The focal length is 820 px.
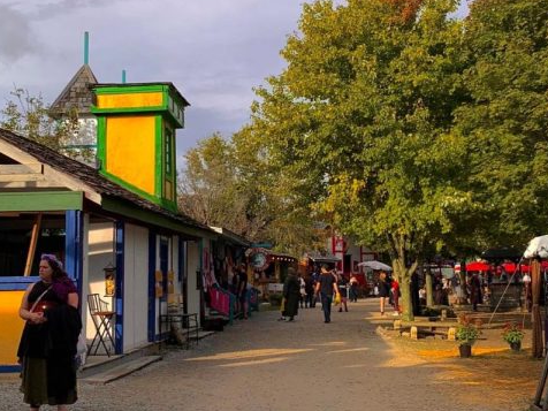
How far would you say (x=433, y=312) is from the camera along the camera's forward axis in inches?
1071

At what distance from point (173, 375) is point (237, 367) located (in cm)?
140

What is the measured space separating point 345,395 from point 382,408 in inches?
41.4

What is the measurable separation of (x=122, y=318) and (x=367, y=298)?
3633 centimetres

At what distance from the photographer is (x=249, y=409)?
971 centimetres

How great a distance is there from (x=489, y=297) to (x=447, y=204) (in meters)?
17.9

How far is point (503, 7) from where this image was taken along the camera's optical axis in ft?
55.5

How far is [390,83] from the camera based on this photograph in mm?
21484

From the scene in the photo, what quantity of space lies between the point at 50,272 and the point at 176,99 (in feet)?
38.6

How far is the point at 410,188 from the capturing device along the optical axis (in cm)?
2049

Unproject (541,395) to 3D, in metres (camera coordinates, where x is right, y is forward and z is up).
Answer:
(2.97, 9.23, -2.11)

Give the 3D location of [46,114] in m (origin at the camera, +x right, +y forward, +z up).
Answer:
(-7.86, 28.32, 3.15)

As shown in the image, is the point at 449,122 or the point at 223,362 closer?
the point at 223,362

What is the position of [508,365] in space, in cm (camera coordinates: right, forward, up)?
(407, 1442, -278)

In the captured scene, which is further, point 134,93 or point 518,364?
point 134,93

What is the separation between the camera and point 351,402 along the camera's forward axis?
10.3m

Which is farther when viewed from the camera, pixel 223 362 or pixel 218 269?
pixel 218 269

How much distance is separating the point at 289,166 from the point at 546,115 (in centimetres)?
990

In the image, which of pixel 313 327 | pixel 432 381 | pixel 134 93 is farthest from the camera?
pixel 313 327

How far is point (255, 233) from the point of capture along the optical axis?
44237 millimetres

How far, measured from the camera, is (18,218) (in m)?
15.8

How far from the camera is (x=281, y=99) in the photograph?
77.4 feet

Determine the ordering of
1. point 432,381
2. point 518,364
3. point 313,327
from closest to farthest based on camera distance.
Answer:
point 432,381, point 518,364, point 313,327
